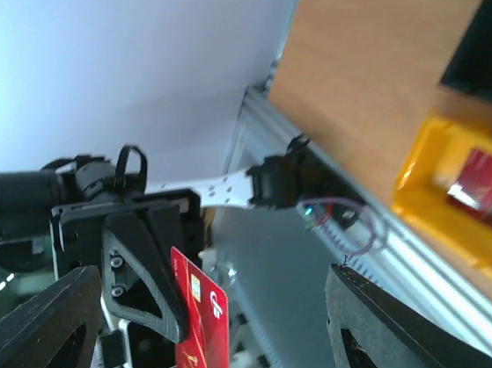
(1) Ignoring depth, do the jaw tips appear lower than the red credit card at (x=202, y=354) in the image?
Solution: No.
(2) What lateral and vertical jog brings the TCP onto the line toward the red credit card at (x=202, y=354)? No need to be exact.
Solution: 0.00 meters to the left and 0.08 meters down should do it.
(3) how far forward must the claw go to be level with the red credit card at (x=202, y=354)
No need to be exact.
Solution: 0.03 meters from the fingertips.
